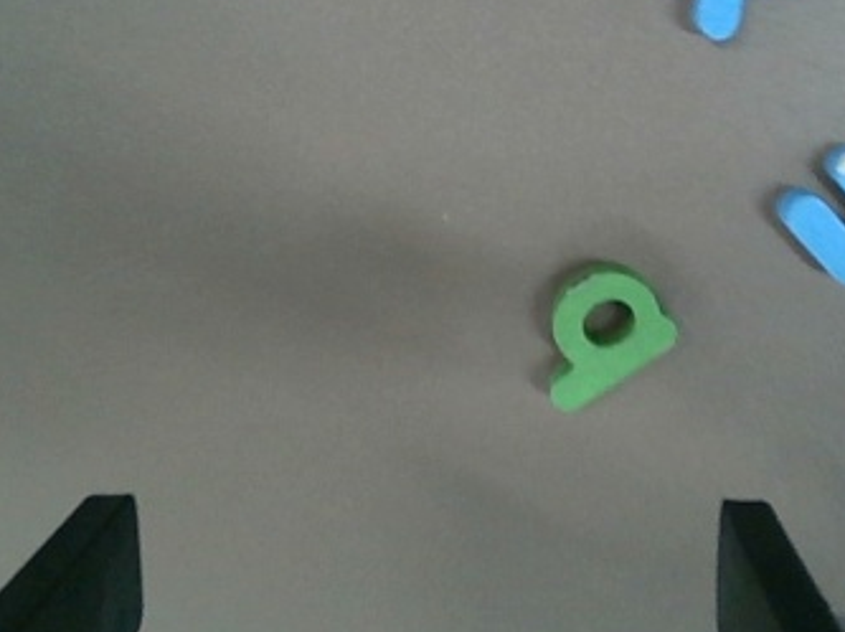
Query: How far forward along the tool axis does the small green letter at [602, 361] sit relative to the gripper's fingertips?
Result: 5.5 centimetres along the approach axis.
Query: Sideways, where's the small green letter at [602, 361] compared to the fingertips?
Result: Looks like 3.5 centimetres right.
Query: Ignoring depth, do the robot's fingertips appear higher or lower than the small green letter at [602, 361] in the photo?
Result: The robot's fingertips are lower in the photo.
